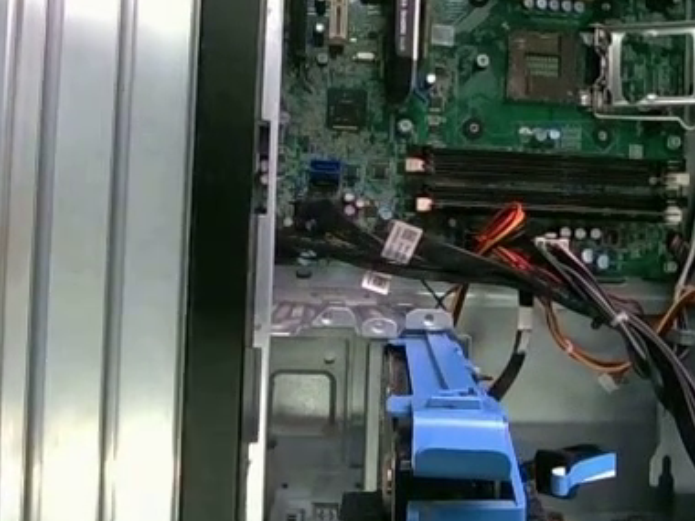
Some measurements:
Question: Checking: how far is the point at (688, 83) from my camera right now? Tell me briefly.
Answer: Somewhere near 39.0 centimetres.

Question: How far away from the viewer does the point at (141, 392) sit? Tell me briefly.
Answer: Close to 41.0 centimetres.

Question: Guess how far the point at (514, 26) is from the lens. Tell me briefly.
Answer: Its depth is about 39.8 centimetres.

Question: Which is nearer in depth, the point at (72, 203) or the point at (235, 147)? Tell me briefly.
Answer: The nearer one is the point at (235, 147).

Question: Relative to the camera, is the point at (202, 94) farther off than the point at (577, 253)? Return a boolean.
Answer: false

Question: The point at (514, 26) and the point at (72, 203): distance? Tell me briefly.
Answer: Somewhere around 26.4 centimetres.

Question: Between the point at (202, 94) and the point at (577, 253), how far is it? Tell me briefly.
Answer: About 24.2 centimetres apart.

